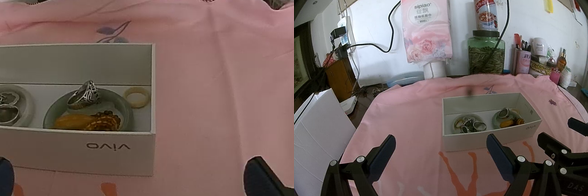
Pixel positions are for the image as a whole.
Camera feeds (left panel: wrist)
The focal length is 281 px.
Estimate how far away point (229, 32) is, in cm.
30.8
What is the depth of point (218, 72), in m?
0.259
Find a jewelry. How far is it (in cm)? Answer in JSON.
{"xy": [85, 99], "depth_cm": 21.4}
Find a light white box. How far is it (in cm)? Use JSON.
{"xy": [39, 144], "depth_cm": 16.9}
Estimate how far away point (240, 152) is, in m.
0.190
